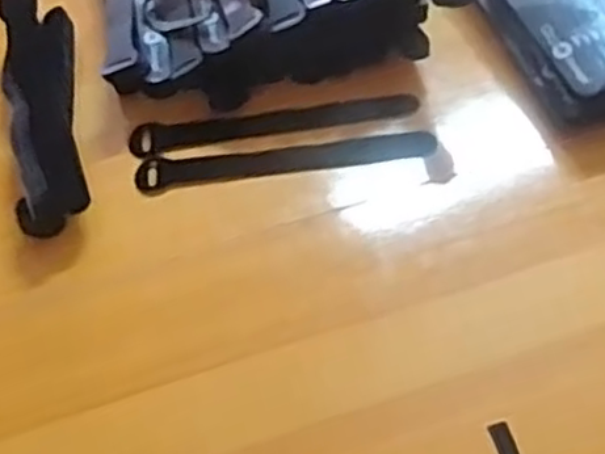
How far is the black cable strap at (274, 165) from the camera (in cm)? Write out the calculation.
Edges: (136, 171), (446, 152)
True size ~ 20.9 cm
Size in the image = sqrt((446 - 136)**2 + (171 - 152)**2) = 311 px
Focal length ~ 870 px
Distance = focal length * true size / size in the image = 870 * 20.9 / 311 = 58.5 cm
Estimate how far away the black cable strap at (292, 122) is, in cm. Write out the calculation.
Edges: (127, 144), (418, 98)
True size ~ 20.2 cm
Size in the image = sqrt((418 - 127)**2 + (144 - 98)**2) = 295 px
Distance = focal length * true size / size in the image = 870 * 20.2 / 295 = 59.6 cm
